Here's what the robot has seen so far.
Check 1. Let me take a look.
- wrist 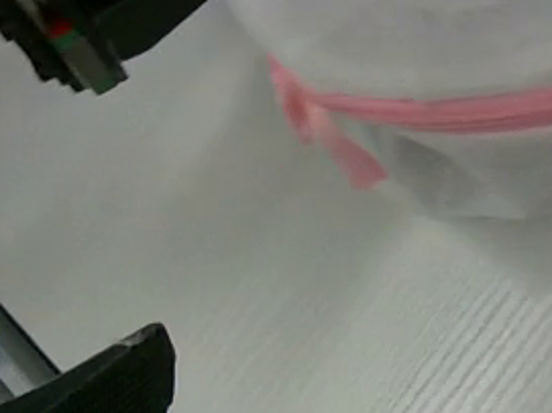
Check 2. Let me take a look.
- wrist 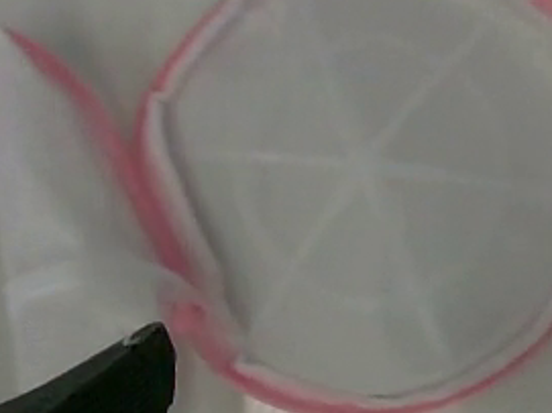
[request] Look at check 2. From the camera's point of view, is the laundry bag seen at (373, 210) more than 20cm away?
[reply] yes
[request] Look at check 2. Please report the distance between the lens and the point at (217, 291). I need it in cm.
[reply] The range from the camera to the point at (217, 291) is 28.0cm.
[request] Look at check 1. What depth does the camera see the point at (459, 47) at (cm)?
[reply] Along the camera's viewing axis, the point at (459, 47) is 17.7cm out.
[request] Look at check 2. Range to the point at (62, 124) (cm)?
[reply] The point at (62, 124) appears at a camera distance of 26.2cm.
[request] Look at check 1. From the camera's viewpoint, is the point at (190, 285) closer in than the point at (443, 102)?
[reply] no
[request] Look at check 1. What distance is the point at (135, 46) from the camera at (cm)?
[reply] The depth of the point at (135, 46) is 23.7cm.
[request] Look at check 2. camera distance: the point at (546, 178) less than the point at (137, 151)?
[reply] yes
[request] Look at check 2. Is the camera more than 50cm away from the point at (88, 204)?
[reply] no
